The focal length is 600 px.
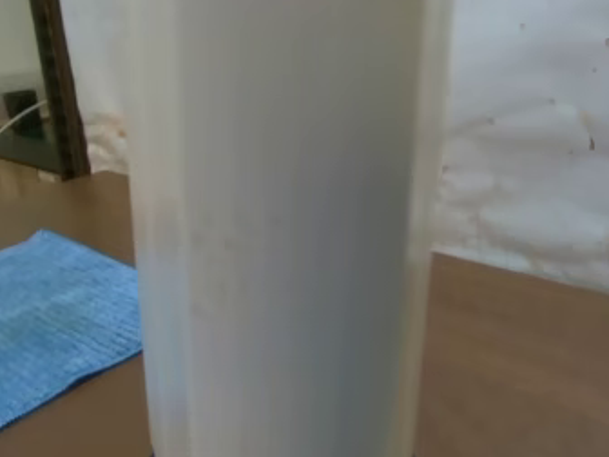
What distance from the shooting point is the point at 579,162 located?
44.7cm

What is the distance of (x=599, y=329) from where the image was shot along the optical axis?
0.413 metres

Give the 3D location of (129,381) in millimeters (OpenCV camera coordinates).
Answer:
(-119, 104, 395)

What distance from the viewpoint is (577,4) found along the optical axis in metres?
0.419

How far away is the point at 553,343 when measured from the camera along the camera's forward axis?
0.401 meters

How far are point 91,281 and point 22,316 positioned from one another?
71mm

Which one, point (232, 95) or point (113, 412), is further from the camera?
point (113, 412)

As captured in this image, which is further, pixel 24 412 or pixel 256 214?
pixel 24 412

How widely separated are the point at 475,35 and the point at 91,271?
0.396m

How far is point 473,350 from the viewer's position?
40.1 centimetres

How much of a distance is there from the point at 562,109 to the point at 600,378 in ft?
0.638

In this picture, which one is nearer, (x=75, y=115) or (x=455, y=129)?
(x=455, y=129)

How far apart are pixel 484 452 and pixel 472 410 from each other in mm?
33

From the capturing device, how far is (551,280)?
0.484 m

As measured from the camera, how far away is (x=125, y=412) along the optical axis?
36.5 cm

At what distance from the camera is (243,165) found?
53 millimetres

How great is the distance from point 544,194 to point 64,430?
0.383m

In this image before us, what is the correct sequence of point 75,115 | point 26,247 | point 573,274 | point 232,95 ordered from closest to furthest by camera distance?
point 232,95 → point 573,274 → point 26,247 → point 75,115

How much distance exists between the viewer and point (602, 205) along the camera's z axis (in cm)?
44.4

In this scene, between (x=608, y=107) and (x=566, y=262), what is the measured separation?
12.1 cm

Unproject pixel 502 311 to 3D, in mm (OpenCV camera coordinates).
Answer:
(146, 62, 444)

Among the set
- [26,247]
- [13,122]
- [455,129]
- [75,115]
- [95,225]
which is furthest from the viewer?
[13,122]

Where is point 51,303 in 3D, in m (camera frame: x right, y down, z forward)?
(-0.219, 0.065, 0.502)
